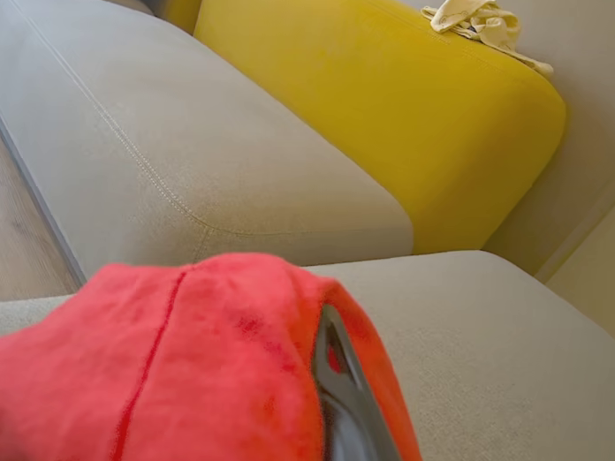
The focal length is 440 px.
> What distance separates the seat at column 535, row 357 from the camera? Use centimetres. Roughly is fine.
51 cm.
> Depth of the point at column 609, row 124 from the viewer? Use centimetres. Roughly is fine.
91 cm.
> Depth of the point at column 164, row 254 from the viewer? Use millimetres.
552 mm.
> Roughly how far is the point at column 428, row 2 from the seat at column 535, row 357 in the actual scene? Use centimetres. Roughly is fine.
99 cm.
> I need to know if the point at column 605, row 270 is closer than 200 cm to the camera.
Yes.
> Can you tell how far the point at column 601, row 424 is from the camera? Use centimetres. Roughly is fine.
44 cm.
